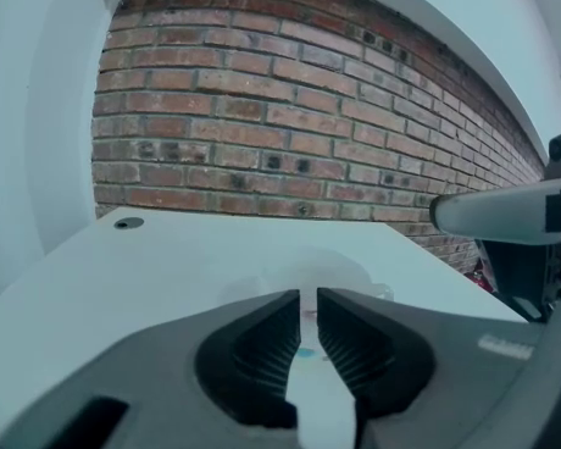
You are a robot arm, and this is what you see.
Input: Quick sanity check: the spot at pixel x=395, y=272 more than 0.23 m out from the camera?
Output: Yes
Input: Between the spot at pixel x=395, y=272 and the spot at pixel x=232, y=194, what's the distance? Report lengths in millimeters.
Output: 409 mm
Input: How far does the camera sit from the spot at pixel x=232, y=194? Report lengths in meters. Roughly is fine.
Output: 0.46 m
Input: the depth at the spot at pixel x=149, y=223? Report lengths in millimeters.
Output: 375 mm
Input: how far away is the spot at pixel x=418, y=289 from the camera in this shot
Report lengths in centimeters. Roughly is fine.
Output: 26 cm
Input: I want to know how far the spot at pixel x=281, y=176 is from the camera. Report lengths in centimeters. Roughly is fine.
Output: 46 cm
